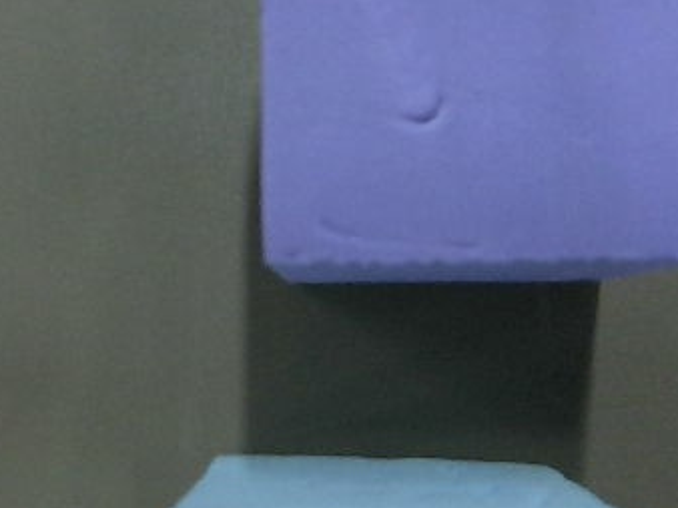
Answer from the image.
For this image, determine the depth of the point at (145, 344). I need it in mm. Leave out the unit.
181
What's the camera depth reading for the point at (139, 221), in mm? Leave out the unit.
182
The point at (648, 284): less than 350 millimeters from camera? True or false?
true
The point at (21, 113) is how far from the camera, in mm? Leave out the unit.
183
